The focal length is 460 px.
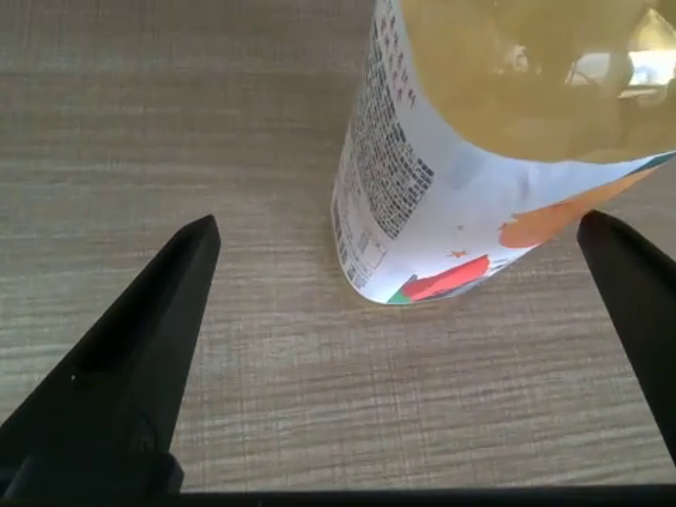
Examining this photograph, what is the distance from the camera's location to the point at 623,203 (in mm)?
222

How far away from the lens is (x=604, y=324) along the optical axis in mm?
197

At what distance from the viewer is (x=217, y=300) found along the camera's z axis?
18.0cm

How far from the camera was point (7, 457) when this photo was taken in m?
0.063

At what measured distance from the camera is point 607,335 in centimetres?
19.5

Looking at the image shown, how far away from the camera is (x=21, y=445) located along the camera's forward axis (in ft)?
0.211
